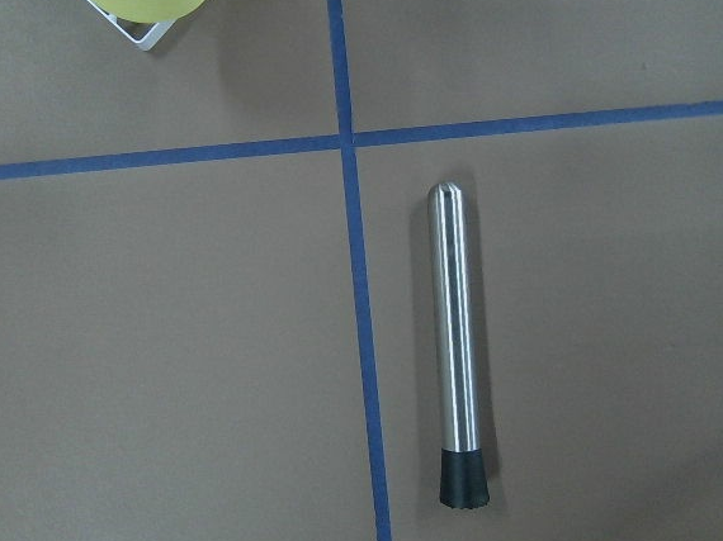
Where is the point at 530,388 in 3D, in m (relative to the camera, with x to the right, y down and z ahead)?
(0.115, 0.080, 0.401)

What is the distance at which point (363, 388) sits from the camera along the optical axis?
399 millimetres

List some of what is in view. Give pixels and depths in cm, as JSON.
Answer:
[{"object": "steel muddler", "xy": [459, 352], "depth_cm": 38.5}]

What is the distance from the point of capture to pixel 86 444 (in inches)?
15.61

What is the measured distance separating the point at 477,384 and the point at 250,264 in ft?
0.570

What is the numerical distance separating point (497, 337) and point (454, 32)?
0.209 meters

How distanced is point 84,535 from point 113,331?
5.49 inches

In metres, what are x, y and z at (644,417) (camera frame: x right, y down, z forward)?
(0.193, 0.100, 0.402)

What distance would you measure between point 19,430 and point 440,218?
1.034ft

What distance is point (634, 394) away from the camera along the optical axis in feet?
1.319

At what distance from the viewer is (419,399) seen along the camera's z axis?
0.400m

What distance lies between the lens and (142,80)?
395 mm

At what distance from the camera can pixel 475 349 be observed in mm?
400

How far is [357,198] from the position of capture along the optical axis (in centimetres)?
39.8

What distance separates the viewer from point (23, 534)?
0.396 meters
